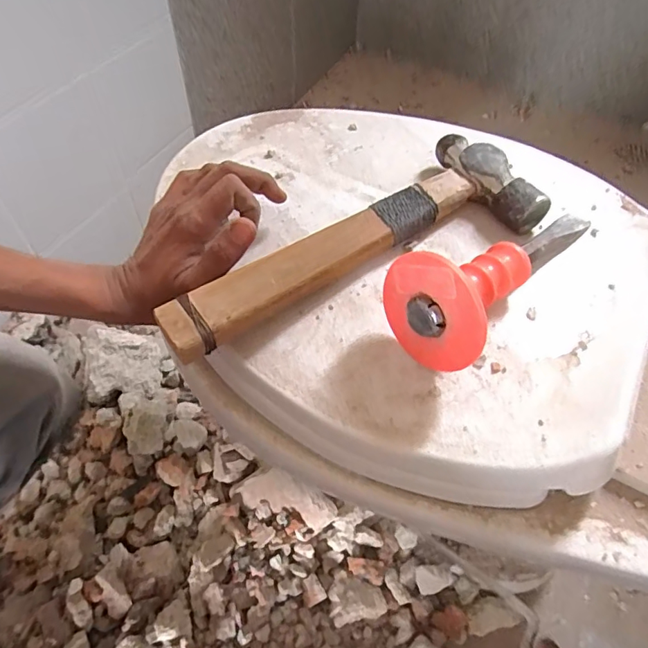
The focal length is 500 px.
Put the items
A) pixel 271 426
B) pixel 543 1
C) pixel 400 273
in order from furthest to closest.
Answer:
pixel 543 1, pixel 271 426, pixel 400 273

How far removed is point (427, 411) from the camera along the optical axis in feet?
1.033

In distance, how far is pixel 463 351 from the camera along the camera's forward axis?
0.297 m

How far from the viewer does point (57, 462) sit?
693 millimetres

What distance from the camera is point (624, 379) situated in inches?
12.50

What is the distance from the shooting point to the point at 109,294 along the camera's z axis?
35.2 cm

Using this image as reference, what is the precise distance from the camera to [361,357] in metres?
0.336

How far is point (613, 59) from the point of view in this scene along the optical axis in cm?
125.8

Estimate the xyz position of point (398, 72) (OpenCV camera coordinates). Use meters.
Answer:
(0.201, -0.681, 1.343)

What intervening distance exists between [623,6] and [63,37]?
1249mm

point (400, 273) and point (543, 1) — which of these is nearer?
point (400, 273)

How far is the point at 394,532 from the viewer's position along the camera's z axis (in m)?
0.629

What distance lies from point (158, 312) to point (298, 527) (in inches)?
14.86

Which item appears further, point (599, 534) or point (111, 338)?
point (111, 338)

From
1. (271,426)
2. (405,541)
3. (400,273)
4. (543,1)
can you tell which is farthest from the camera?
(543,1)

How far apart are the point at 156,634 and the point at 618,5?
5.108 feet

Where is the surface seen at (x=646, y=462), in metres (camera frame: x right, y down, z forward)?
(0.216, 0.093, 0.332)

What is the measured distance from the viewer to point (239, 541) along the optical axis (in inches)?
23.06

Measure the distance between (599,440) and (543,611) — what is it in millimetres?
456

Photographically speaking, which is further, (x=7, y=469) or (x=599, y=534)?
(x=7, y=469)

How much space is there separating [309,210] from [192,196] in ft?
0.325

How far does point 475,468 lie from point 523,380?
68mm

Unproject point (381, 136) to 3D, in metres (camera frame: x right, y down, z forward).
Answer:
(0.055, -0.179, 0.474)
